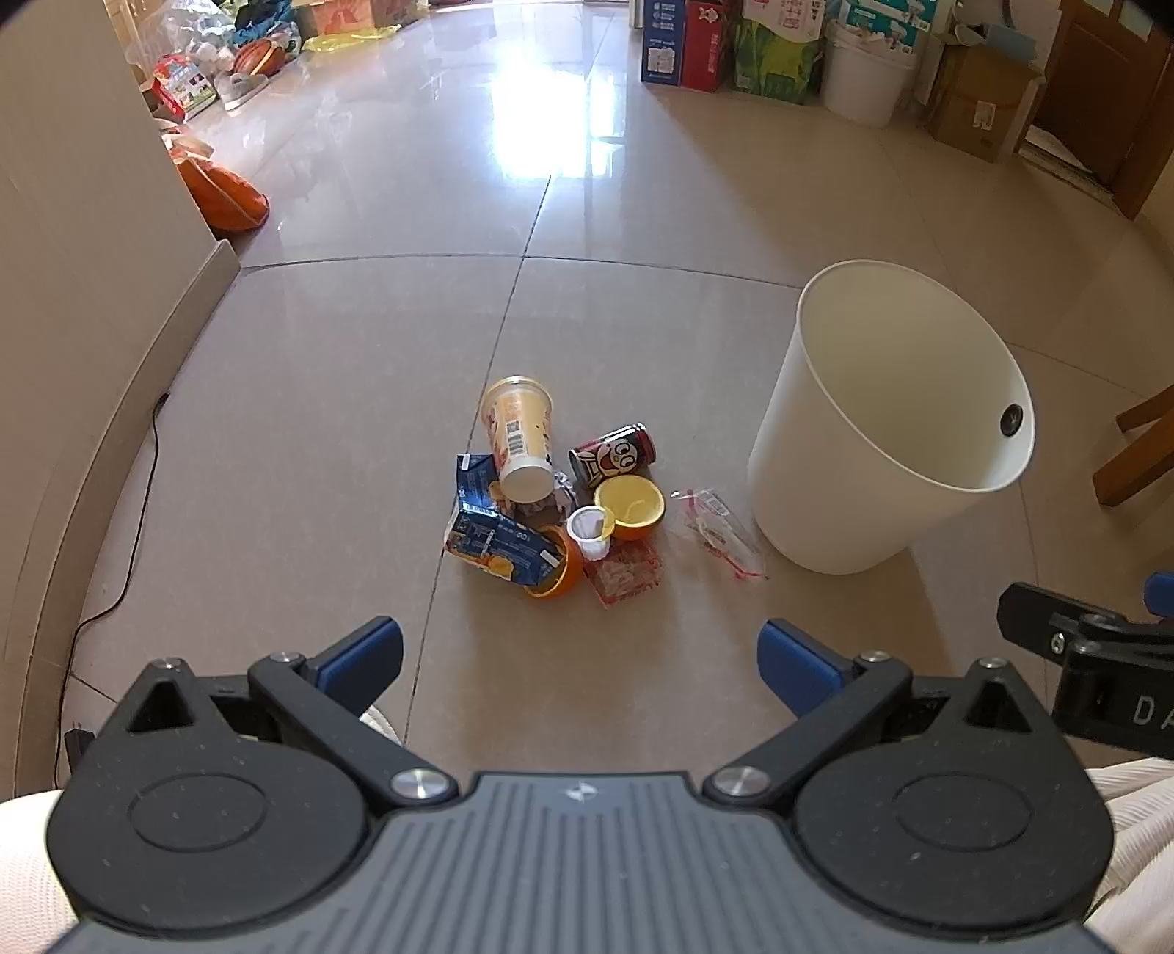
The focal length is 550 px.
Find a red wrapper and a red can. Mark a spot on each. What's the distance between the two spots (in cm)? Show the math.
Red wrapper: pixel (626, 577), depth ≈ 54.8 cm
Red can: pixel (613, 456), depth ≈ 57.4 cm
Difference in the image plane ≈ 12.5 cm
Depth difference = 57.4 − 54.8 = 2.6 cm
Distance = √(difference in the image plane² + depth difference²) = √(12.5² + 2.6²) = 12.8 cm
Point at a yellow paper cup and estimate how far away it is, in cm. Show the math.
Pixel: (518, 437)
Edges: (490, 442), (551, 439)
Span in pixels = √((551 − 490)² + (442 − 439)²) = 61 px
Actual span ≈ 6.2 cm
Depth = focal length × actual span ÷ span in pixels = 550 × 6.2 ÷ 61 = 55.9 cm
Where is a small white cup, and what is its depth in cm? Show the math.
Pixel: (591, 533)
Edges: (579, 508), (608, 552)
Span in pixels = √((608 − 579)² + (552 − 508)²) = 53 px
Actual span ≈ 5.2 cm
Depth = focal length × actual span ÷ span in pixels = 550 × 5.2 ÷ 53 = 54.0 cm
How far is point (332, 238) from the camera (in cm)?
82.4
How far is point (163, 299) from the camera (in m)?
0.644
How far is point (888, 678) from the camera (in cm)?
8.4
